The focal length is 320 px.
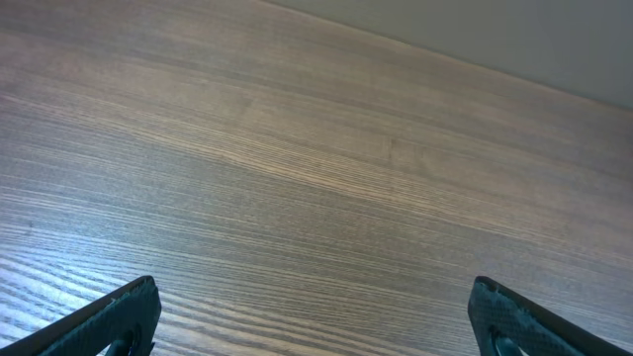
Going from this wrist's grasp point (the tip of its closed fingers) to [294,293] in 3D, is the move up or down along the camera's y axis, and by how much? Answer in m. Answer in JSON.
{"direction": "down", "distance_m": 0.047}

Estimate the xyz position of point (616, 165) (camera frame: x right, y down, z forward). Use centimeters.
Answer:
(42.6, -1.8, 45.1)

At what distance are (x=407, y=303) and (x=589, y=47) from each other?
578 millimetres

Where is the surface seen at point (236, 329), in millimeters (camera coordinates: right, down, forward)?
(-51, 96, 202)

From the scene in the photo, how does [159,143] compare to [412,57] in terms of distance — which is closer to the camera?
[159,143]

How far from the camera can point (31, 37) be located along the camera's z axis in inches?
13.57

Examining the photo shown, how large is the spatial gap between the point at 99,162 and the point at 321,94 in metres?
0.248

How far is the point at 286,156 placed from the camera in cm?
31.3

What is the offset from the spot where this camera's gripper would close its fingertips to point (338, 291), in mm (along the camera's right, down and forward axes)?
(17, 49, 139)

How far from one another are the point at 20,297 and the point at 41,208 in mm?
65

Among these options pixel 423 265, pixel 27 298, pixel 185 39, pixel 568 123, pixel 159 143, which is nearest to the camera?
pixel 27 298

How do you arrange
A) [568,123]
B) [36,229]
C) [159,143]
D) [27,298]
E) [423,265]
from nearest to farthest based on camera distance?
1. [27,298]
2. [36,229]
3. [423,265]
4. [159,143]
5. [568,123]

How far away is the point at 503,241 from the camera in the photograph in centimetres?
30.5

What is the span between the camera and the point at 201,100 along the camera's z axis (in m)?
0.340

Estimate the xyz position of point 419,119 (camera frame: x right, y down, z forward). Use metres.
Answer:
(0.131, -0.076, 0.412)

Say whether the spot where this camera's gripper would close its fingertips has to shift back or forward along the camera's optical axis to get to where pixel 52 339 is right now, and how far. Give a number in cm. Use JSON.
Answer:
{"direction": "back", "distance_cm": 3.6}

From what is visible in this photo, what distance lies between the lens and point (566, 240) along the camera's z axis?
325mm

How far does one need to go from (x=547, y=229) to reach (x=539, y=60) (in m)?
0.380

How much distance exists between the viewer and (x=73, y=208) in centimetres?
22.9

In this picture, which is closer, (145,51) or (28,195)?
(28,195)

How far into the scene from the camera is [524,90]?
54.8 cm

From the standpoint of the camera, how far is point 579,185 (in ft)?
1.299

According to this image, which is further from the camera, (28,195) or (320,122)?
(320,122)

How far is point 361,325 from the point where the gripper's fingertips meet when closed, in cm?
14.7

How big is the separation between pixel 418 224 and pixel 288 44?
32.2 centimetres

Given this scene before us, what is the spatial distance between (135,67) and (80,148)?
5.13 inches

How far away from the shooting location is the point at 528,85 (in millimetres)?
568
